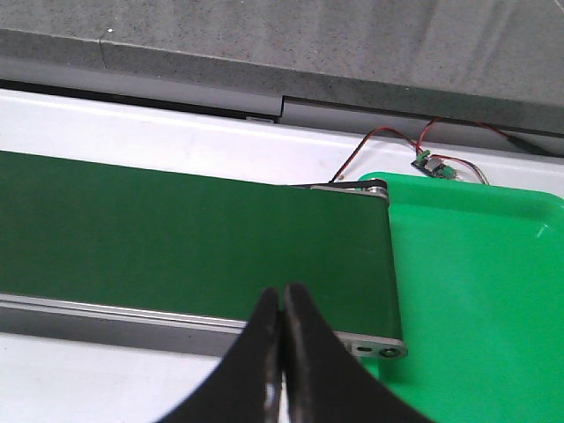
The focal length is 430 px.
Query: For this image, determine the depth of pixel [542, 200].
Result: I'd estimate 50.3 cm.
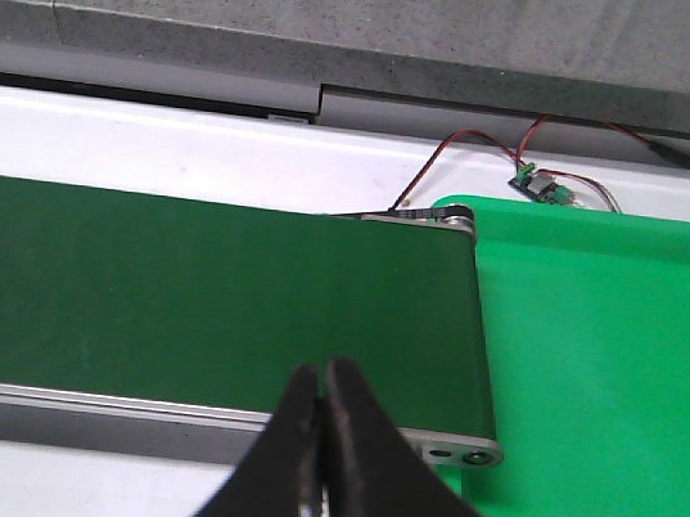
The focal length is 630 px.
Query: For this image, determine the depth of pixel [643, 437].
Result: I'd estimate 42.1 cm.
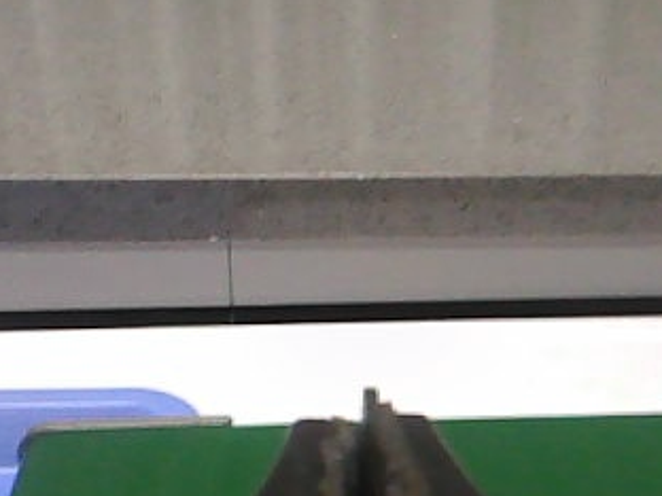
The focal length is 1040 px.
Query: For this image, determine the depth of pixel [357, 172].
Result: I'd estimate 55.5 cm.
